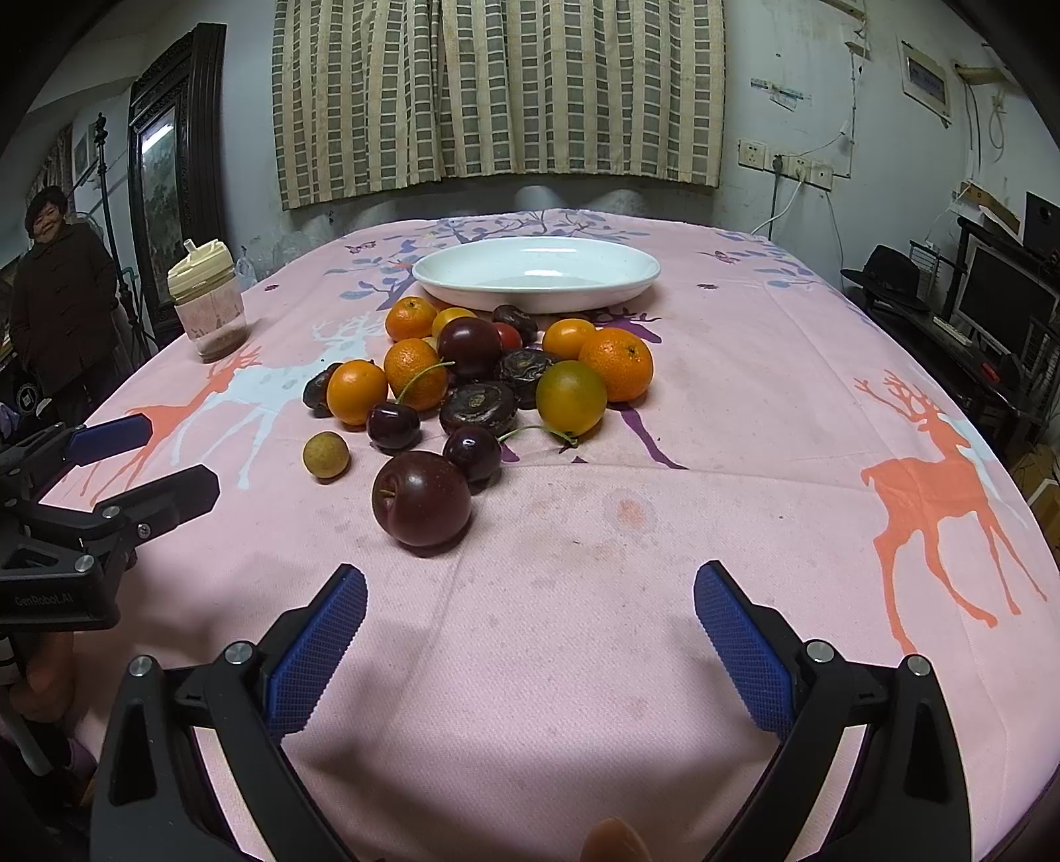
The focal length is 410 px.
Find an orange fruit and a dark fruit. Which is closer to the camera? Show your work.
Orange fruit: pixel (616, 354), depth ~ 22.1 cm
Dark fruit: pixel (421, 498), depth ~ 14.4 cm
Compare the depths: 14.4 < 22.1
Answer: dark fruit
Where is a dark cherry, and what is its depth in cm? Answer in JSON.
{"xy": [391, 423], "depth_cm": 20.2}
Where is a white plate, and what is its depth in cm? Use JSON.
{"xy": [535, 274], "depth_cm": 44.1}
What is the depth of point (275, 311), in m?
0.412
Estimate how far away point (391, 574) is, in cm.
14.9
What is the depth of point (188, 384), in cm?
29.9
